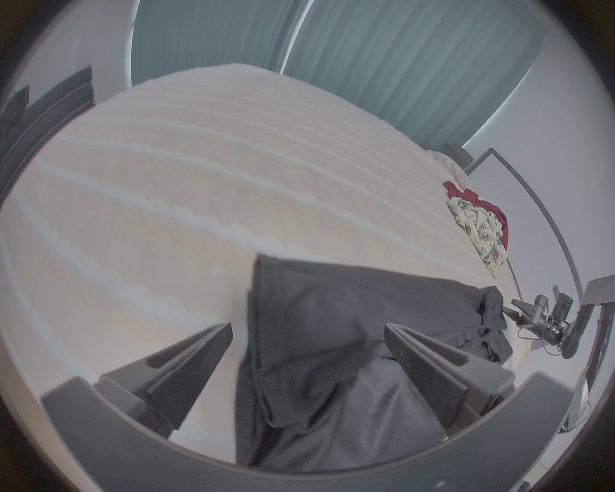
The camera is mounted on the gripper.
What depth would a depth sensor at the camera report for the spot at pixel (x=310, y=273) (centimetres)? -> 14.5
Of the spot at pixel (x=439, y=146) and the spot at pixel (x=155, y=233), which has the smaller depth? -> spot at pixel (x=155, y=233)
Depth of the spot at pixel (x=276, y=249) from the viewer (centimetres)? -> 14.9
What is the depth value of the spot at pixel (x=449, y=154) (centimetres)? -> 123.7
Which is closest to the camera between the spot at pixel (x=355, y=170) and the spot at pixel (x=435, y=150)? -> spot at pixel (x=355, y=170)
Tell me the distance between the spot at pixel (x=155, y=233) and the spot at pixel (x=439, y=146). Use centimetres. -> 214.8
